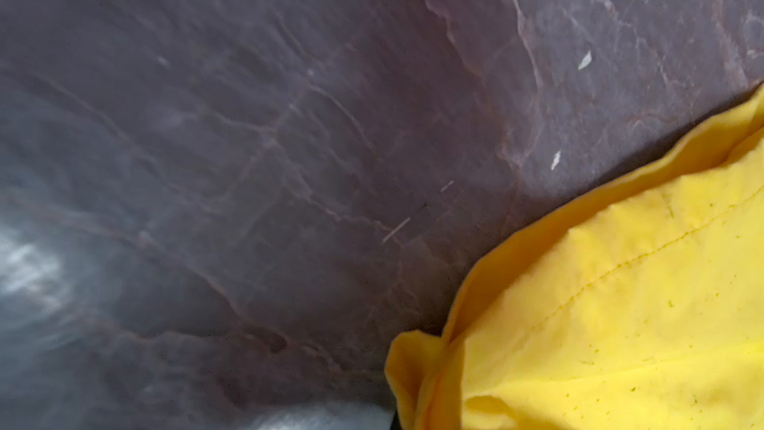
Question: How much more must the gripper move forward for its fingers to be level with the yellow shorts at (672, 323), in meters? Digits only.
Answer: 0.046

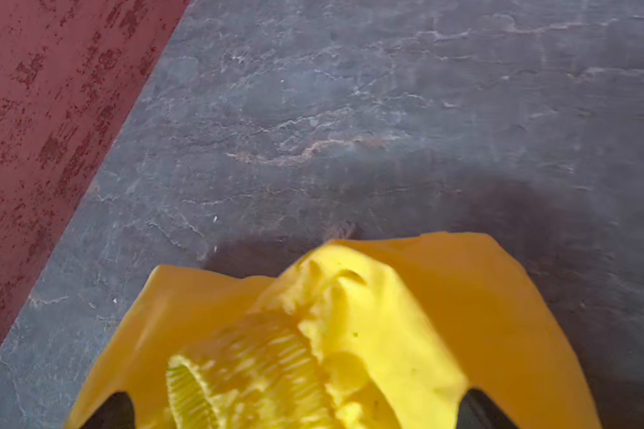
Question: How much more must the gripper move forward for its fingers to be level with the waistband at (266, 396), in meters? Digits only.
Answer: 0.055

